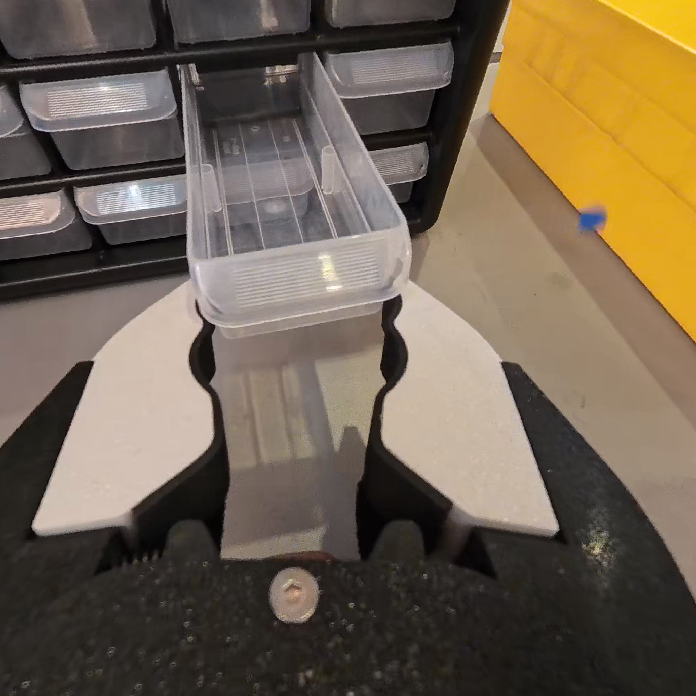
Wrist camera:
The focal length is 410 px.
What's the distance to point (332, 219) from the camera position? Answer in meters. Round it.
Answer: Around 0.15 meters.
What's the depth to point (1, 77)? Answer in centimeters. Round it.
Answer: Around 13 centimeters.
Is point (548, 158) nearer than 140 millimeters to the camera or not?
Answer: No.
